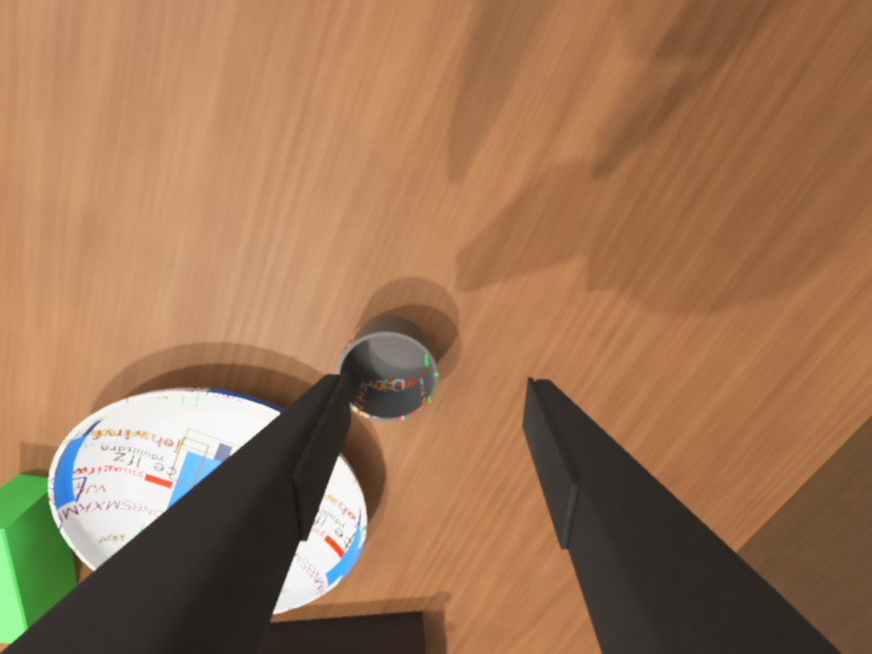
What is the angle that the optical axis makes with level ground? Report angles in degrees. 68
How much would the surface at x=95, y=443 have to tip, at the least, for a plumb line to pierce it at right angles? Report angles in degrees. 36
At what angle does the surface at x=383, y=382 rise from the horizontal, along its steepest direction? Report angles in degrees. 0
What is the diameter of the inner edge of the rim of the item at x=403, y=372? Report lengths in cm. 3.9
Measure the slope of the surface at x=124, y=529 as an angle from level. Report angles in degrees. 28
